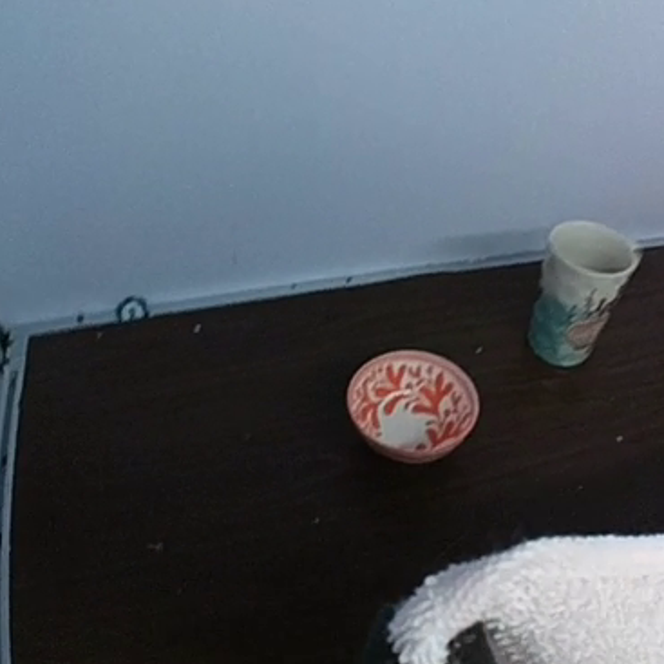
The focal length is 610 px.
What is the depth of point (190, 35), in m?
0.497
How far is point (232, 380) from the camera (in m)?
0.590
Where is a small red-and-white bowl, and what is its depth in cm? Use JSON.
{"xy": [413, 404], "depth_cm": 56.9}
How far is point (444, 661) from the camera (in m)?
0.076
